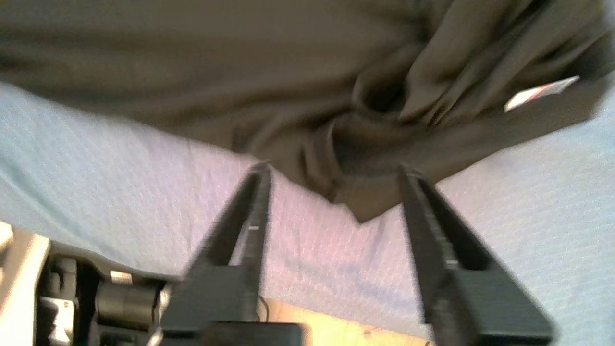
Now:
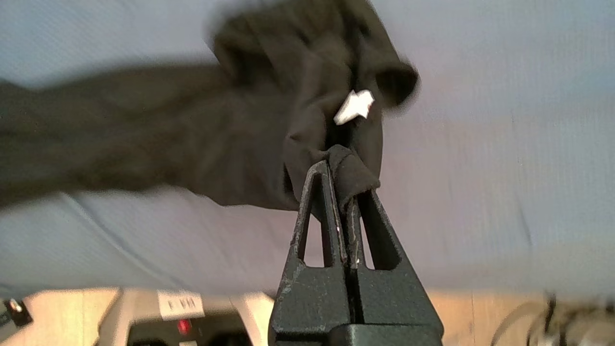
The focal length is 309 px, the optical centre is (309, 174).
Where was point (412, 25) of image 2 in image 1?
out of view
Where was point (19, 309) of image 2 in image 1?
out of view
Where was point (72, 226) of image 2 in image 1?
out of view
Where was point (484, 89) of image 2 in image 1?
out of view
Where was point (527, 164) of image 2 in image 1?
out of view
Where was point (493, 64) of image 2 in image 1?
out of view
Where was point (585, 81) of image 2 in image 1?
out of view
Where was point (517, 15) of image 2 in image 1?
out of view
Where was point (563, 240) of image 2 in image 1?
out of view
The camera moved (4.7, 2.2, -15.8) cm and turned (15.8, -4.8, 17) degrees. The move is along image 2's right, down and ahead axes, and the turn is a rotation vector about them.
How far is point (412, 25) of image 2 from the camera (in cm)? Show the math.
Match in image 1: out of view, so can't triangulate
Depth by eye: about 38.8 cm
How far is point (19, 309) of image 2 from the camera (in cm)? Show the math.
Match in image 1: out of view, so can't triangulate
Depth by eye: about 98.1 cm
